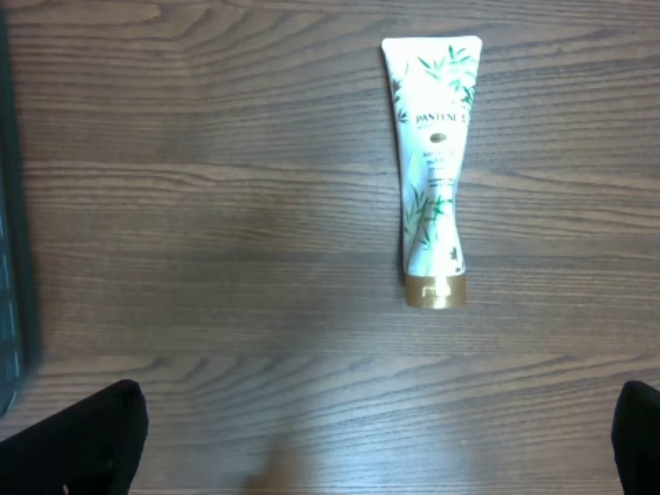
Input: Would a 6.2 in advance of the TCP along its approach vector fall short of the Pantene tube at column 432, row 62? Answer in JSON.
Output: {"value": true}
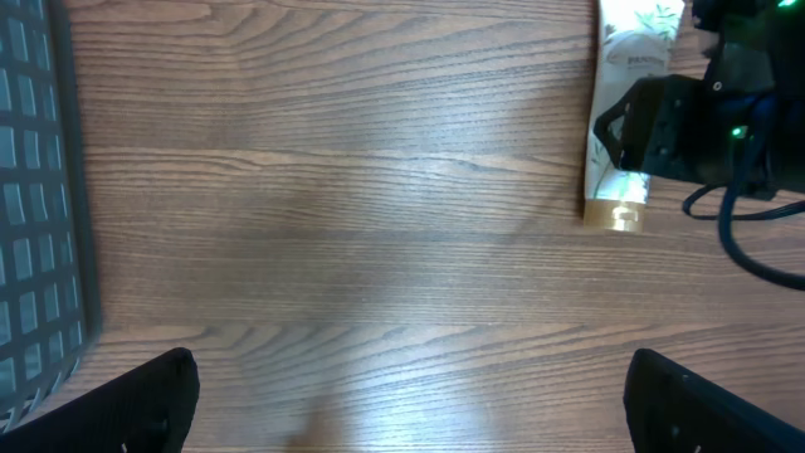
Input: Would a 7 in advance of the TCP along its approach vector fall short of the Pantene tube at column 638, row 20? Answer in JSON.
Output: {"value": true}
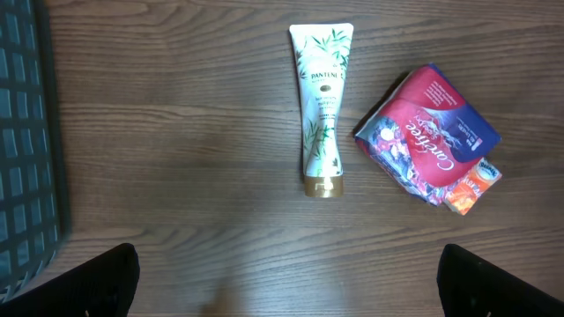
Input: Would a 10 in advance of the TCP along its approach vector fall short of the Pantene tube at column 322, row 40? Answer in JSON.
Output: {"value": true}
